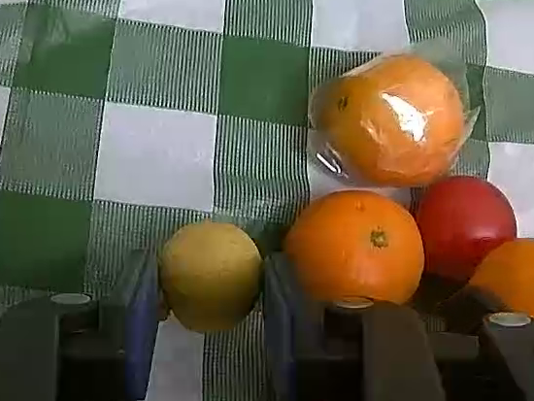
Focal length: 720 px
Is the plastic-wrapped orange at <387, 118> under 1 inch across? Write 1 for yes and 0 for no.
=> 0
To reach the small yellow fruit at <211, 274>, does the red fruit at <465, 228> need to go left or right, judging by the image?
=> Left
Would a person carrying the plastic-wrapped orange at <387, 118> over to the small yellow fruit at <211, 274> have to move it toward the right or the left side of the photo?
=> Left
To reach the bare orange at <356, 248>, does the red fruit at <465, 228> need to go left or right, judging by the image?
=> Left
